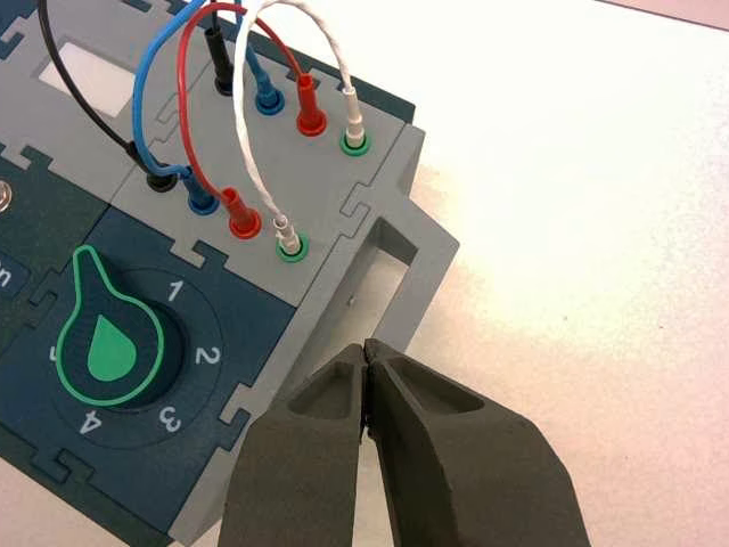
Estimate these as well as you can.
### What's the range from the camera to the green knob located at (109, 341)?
17.7 cm

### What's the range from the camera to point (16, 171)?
21.5 cm

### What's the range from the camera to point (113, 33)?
23.4 cm

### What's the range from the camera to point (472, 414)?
8.8 cm

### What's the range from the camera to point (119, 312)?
18.3 cm

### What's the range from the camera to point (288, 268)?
20.6 cm

